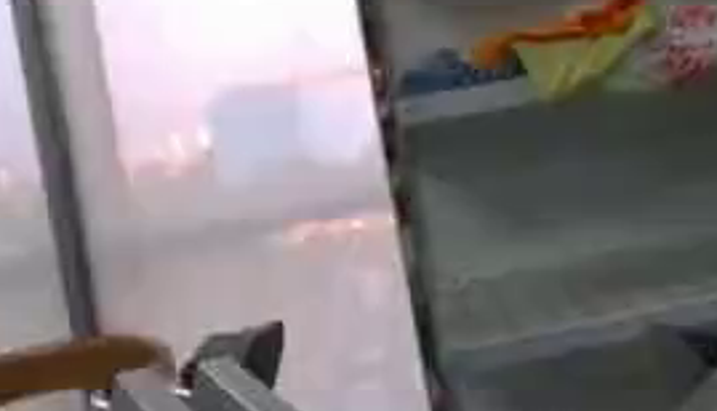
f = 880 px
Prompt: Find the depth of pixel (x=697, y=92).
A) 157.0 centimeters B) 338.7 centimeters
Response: A

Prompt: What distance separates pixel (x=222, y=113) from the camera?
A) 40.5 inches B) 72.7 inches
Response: B

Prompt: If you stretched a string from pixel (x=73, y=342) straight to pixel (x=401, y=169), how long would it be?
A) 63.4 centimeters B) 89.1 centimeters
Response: B

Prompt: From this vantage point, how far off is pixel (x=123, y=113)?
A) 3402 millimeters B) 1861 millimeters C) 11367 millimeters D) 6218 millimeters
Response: B

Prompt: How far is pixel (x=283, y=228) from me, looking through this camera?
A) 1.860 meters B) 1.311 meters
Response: A

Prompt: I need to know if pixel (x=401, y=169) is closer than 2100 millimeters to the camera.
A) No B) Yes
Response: B

